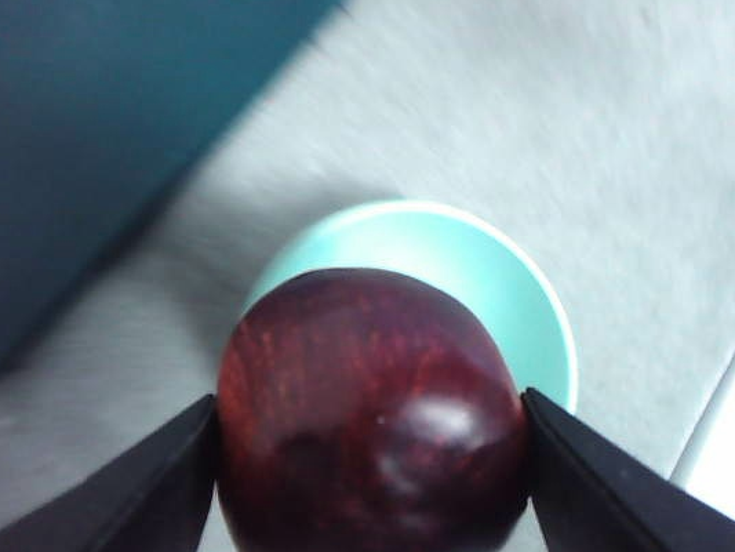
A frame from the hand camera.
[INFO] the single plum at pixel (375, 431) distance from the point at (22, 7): 278 mm
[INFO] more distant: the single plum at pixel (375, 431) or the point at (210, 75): the point at (210, 75)
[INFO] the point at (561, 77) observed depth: 319 mm
